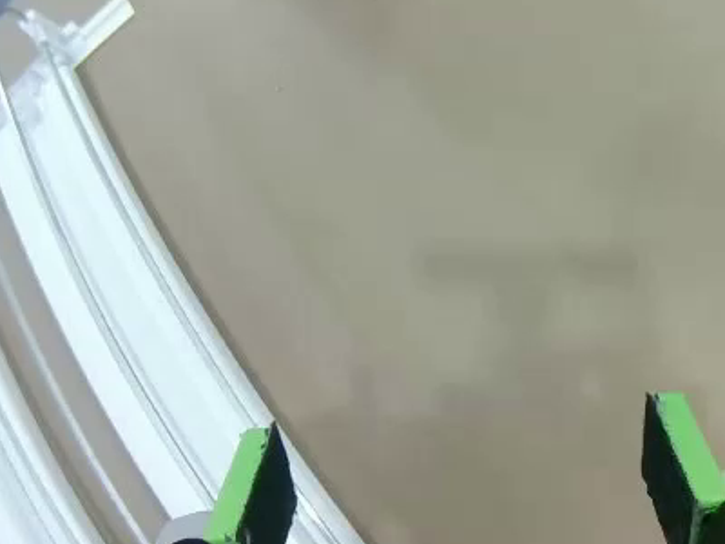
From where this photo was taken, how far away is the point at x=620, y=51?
0.235 metres.
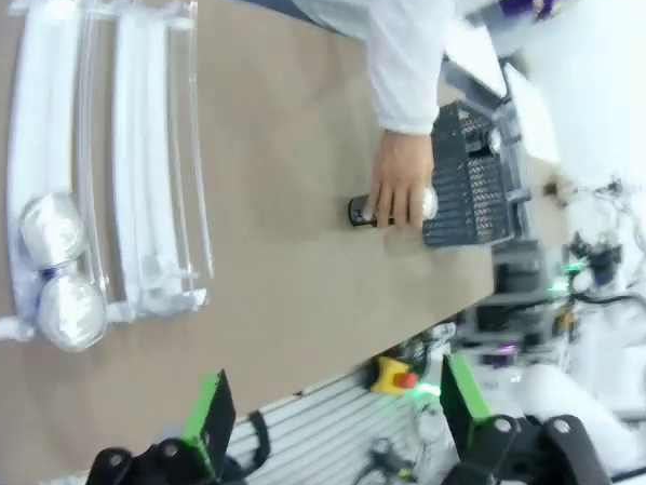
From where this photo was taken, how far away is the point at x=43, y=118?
0.318 metres.
